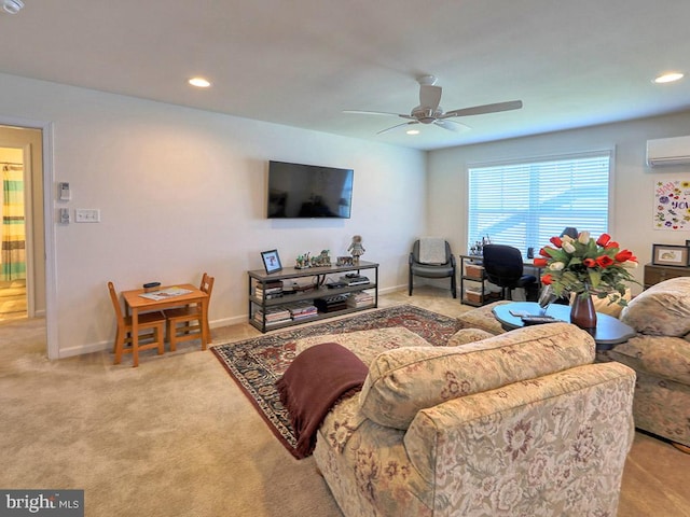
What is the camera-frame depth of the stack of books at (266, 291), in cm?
404.3
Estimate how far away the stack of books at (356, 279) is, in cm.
486.3
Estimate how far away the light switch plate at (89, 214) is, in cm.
327.5
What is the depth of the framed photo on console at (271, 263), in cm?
431.8
